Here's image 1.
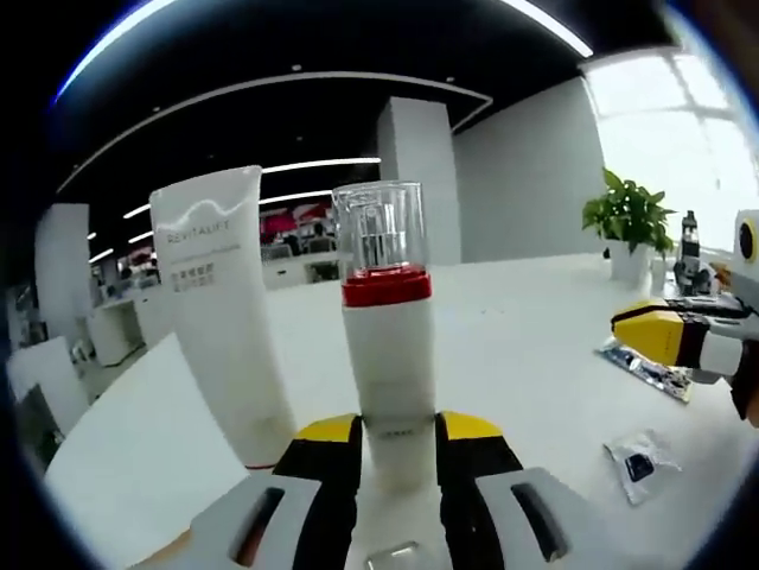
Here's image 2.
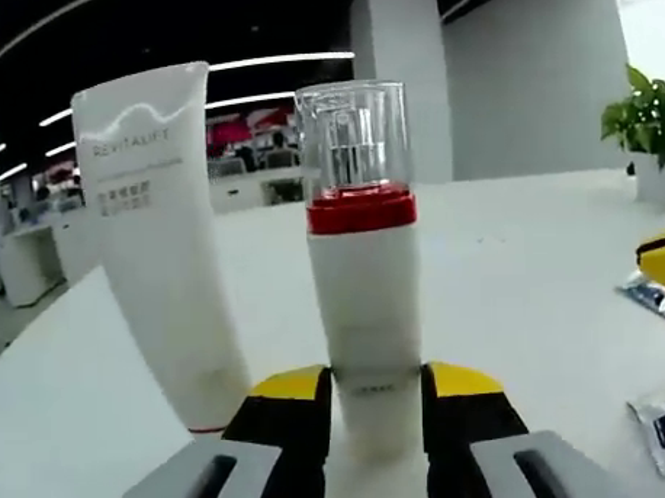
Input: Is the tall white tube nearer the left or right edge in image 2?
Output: left
